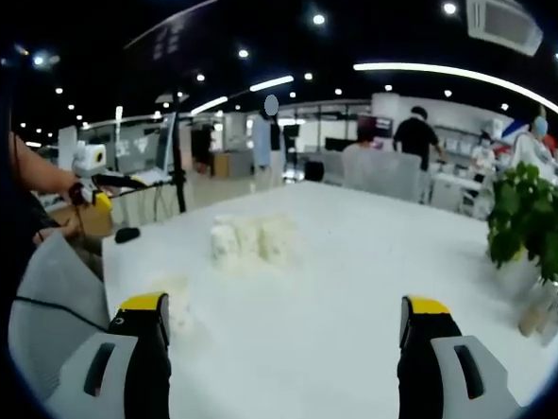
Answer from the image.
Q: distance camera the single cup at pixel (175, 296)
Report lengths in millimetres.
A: ~219 millimetres
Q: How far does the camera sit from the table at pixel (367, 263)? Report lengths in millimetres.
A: ~419 millimetres
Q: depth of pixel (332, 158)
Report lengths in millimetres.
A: ~2393 millimetres
